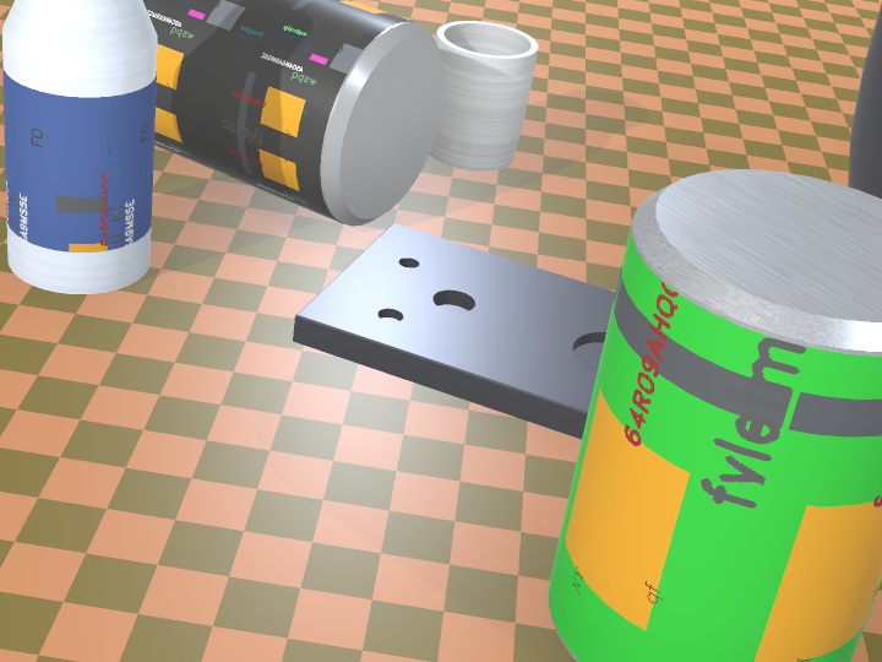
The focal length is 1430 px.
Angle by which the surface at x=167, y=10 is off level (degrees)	46
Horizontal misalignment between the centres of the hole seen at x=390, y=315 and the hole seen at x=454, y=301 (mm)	24
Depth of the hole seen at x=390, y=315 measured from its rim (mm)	3
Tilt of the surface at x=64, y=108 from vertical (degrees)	0
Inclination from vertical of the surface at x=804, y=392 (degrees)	0
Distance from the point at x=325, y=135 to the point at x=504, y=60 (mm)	103
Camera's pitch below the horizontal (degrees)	31
